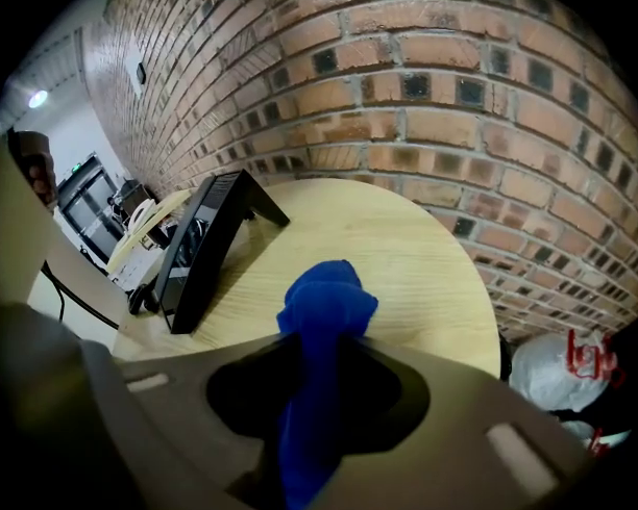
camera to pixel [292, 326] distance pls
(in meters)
about 0.103m
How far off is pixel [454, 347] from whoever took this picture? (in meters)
about 0.087m
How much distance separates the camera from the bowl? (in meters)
not in the image
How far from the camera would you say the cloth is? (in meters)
about 0.104m
